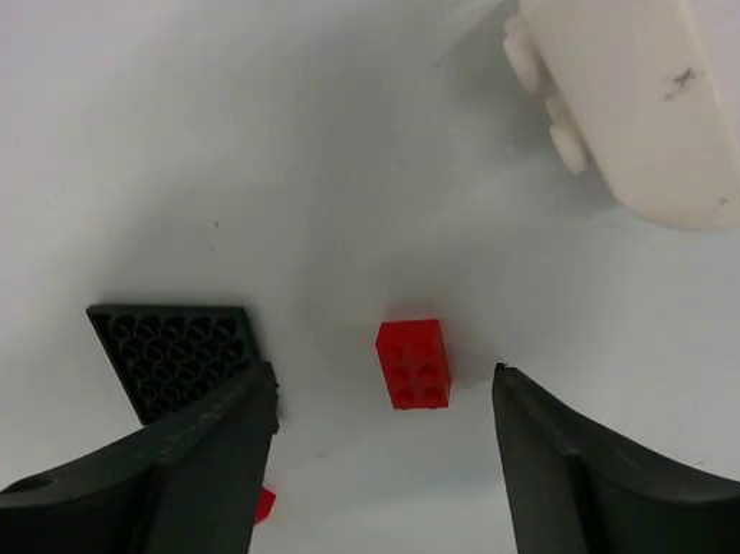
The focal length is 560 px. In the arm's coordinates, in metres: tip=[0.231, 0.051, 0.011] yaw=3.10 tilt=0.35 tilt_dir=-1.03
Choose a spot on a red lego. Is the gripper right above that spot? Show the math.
Red lego: at (414, 363)
Spot straight below the gripper: (383, 376)
Error right in the picture ~ 0.008 m
Error up in the picture ~ 0.004 m
Picture right, in the arm's axes = (cos(yaw), sin(yaw)) = (cos(3.10), sin(3.10)) = (-0.999, 0.042)
Picture up, in the arm's axes = (-sin(yaw), cos(yaw)) = (-0.042, -0.999)
Move = error right * picture right + error up * picture up = 0.008 * (-0.999, 0.042) + 0.004 * (-0.042, -0.999) = (-0.008, -0.004) m
New position = tip + move = (0.231, 0.051) + (-0.008, -0.004) = (0.223, 0.047) m
Distance to move = sqrt((-0.008)**2 + (-0.004)**2) = 0.009 m
Lined up (within 0.02 m)? 0.009 < 0.02, so yes
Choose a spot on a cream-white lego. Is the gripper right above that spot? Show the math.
Cream-white lego: at (632, 86)
Spot straight below the gripper: (383, 376)
Error right in the picture ~ 0.045 m
Error up in the picture ~ 0.080 m
Picture right, in the arm's axes = (cos(yaw), sin(yaw)) = (cos(3.10), sin(3.10)) = (-0.999, 0.042)
Picture up, in the arm's axes = (-sin(yaw), cos(yaw)) = (-0.042, -0.999)
Move = error right * picture right + error up * picture up = 0.045 * (-0.999, 0.042) + 0.080 * (-0.042, -0.999) = (-0.048, -0.078) m
New position = tip + move = (0.231, 0.051) + (-0.048, -0.078) = (0.183, -0.027) m
Distance to move = sqrt((-0.048)**2 + (-0.078)**2) = 0.092 m
Lined up (within 0.02 m)? 0.092 >= 0.02, so no
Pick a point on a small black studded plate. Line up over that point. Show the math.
Small black studded plate: at (173, 359)
Spot straight below the gripper: (383, 376)
Error right in the picture ~ -0.066 m
Error up in the picture ~ -0.007 m (as if seen from straight overhead; perspective puts the point's pixel above the landing spot)
Picture right, in the arm's axes = (cos(yaw), sin(yaw)) = (cos(3.10), sin(3.10)) = (-0.999, 0.042)
Picture up, in the arm's axes = (-sin(yaw), cos(yaw)) = (-0.042, -0.999)
Move = error right * picture right + error up * picture up = -0.066 * (-0.999, 0.042) + (-0.007) * (-0.042, -0.999) = (0.066, 0.004) m
New position = tip + move = (0.231, 0.051) + (0.066, 0.004) = (0.297, 0.055) m
Distance to move = sqrt(0.066**2 + 0.004**2) = 0.066 m
Lined up already (within 0.02 m)? 0.066 >= 0.02, so no
